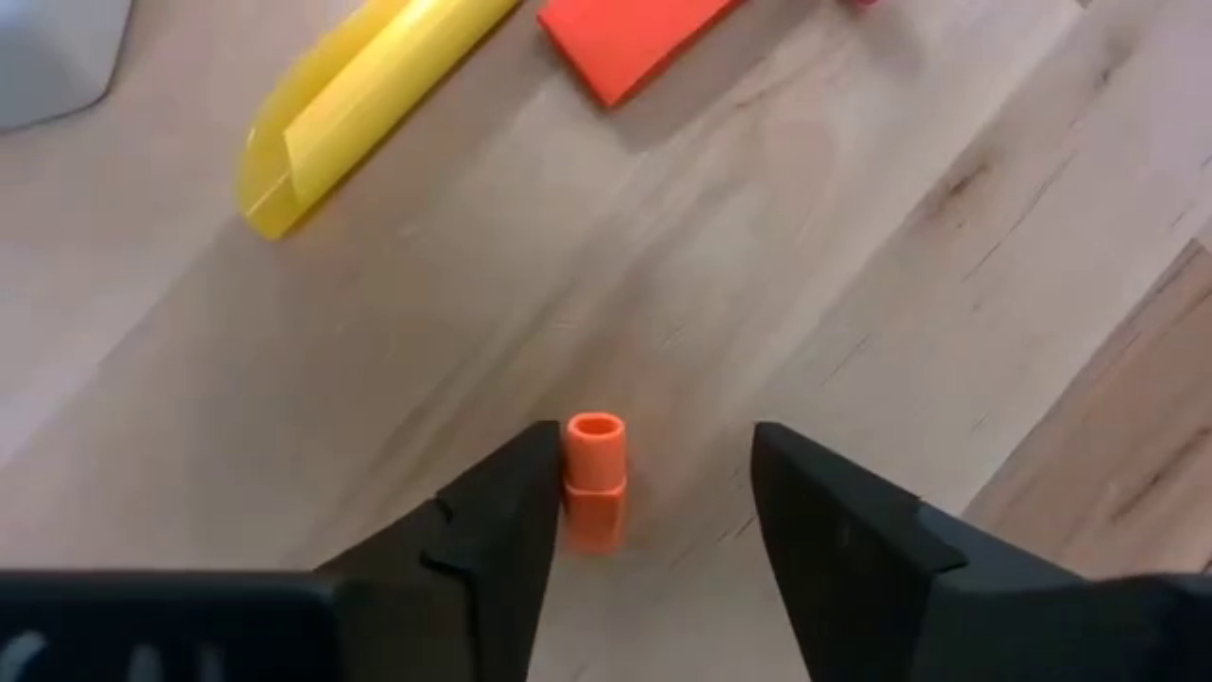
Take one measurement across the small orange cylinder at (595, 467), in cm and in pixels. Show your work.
Actual span ≈ 2.3 cm
Edge pixels: (595, 412), (595, 552)
Apparent span = 552 − 412 = 140 px
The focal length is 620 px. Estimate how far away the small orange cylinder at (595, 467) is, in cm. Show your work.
Distance = focal length × actual span ÷ apparent span = 620 × 2.3 ÷ 140 = 10.2 cm
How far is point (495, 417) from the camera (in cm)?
9.9
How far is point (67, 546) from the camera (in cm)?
9.6
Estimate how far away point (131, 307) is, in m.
0.096
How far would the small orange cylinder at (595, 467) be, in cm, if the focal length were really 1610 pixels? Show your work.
Distance = focal length × actual span ÷ apparent span = 1610 × 2.3 ÷ 140 = 26.4 cm
